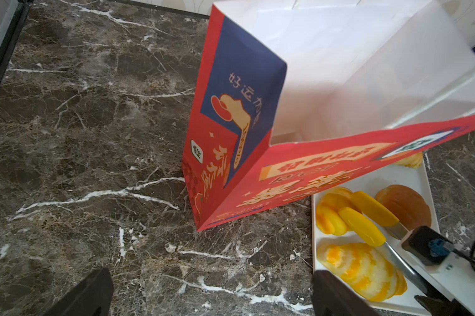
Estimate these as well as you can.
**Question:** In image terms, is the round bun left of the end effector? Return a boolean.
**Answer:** false

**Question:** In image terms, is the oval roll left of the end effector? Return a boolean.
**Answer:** false

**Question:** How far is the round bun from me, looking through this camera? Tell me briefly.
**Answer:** The round bun lies at roughly 14.9 in from the camera.

